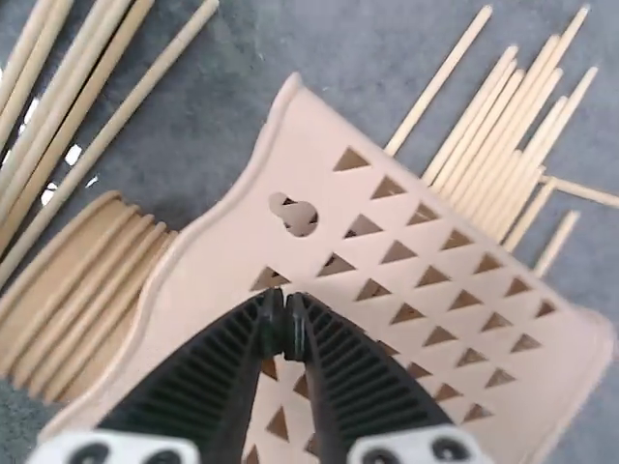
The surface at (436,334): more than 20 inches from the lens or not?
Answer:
no
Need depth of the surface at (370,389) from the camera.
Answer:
roughly 3.6 inches
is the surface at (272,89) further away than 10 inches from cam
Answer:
no
